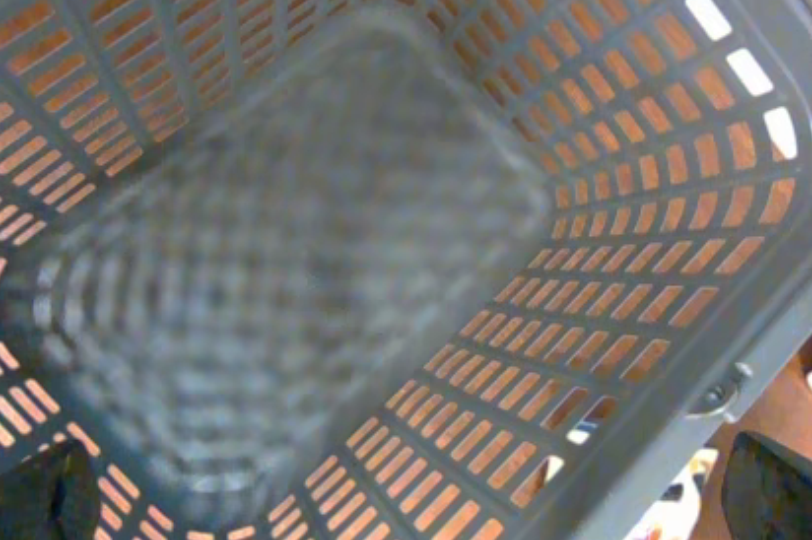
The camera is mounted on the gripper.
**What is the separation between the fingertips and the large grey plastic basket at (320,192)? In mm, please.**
378 mm

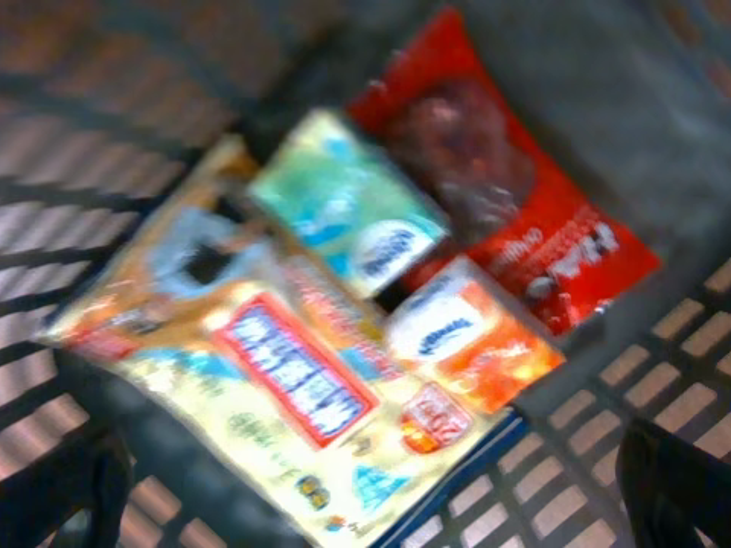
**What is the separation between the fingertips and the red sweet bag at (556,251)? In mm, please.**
178 mm

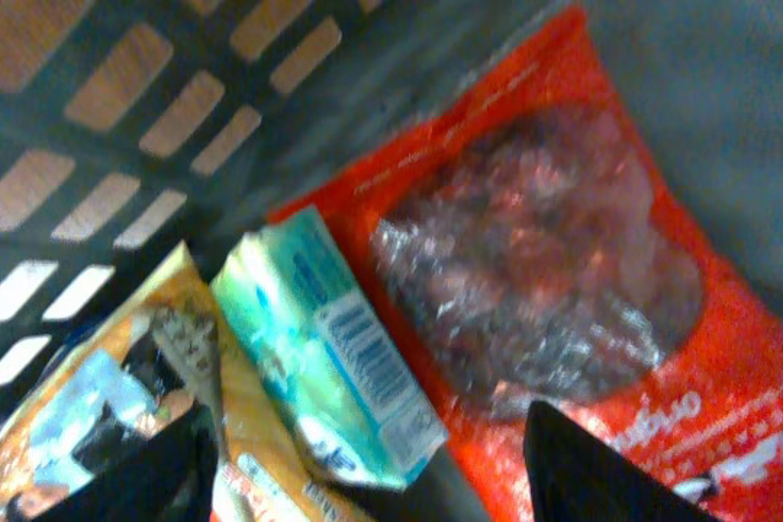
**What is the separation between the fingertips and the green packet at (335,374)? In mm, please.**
37 mm

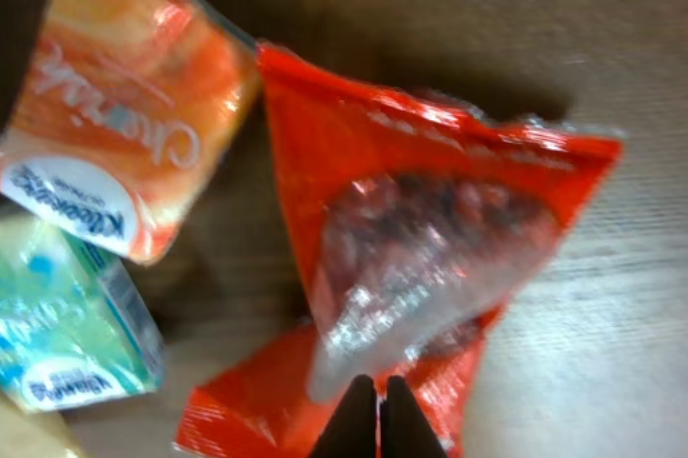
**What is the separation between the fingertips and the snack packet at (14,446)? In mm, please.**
152 mm

